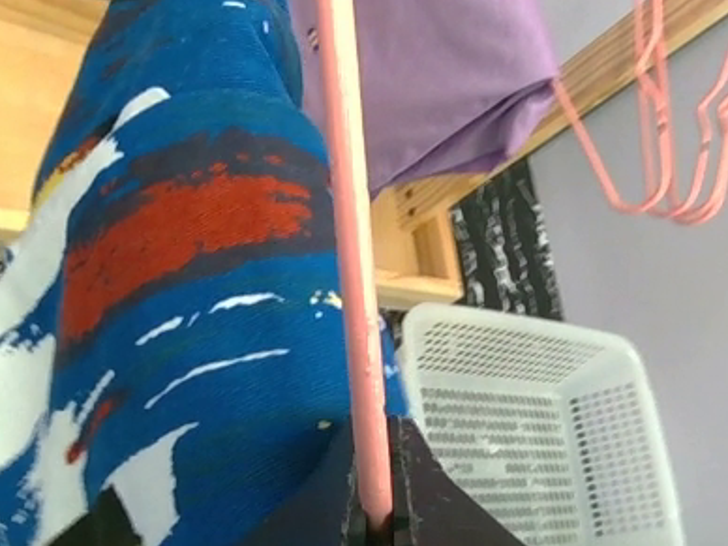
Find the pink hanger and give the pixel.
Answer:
(338, 167)

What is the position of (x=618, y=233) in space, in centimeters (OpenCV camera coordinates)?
(32.8, -5.0, 93.6)

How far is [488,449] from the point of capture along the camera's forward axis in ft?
2.53

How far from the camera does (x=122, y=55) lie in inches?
8.12

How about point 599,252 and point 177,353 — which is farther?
point 599,252

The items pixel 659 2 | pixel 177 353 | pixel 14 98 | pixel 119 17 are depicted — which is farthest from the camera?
pixel 14 98

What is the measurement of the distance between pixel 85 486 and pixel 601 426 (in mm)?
756

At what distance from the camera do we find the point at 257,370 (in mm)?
151

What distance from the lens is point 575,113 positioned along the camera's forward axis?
64.8cm

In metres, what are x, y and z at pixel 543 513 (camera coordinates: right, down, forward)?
(0.198, 0.265, 0.779)

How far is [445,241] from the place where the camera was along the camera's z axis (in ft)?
2.61

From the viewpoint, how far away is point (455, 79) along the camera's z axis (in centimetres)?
47.2

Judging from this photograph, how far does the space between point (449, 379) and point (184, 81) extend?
617 millimetres

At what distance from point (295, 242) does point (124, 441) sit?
5.7 cm

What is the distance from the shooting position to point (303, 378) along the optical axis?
5.94 inches

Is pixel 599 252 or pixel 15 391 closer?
pixel 15 391

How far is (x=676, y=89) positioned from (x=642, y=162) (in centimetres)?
9.4

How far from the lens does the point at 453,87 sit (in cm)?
47.3
